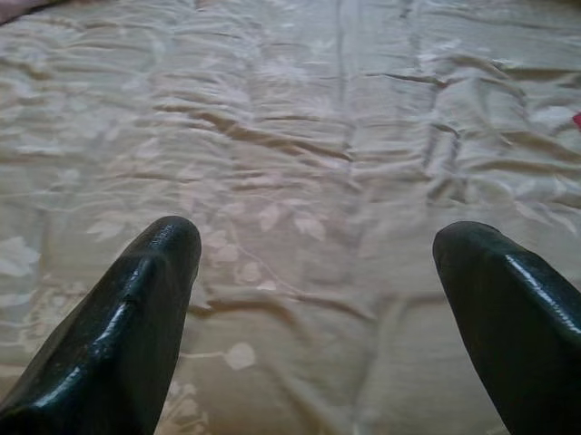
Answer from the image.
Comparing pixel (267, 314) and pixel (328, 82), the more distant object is pixel (328, 82).
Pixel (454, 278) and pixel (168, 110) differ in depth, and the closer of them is pixel (454, 278).
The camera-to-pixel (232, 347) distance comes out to 28 cm.
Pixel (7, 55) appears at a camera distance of 51 cm.
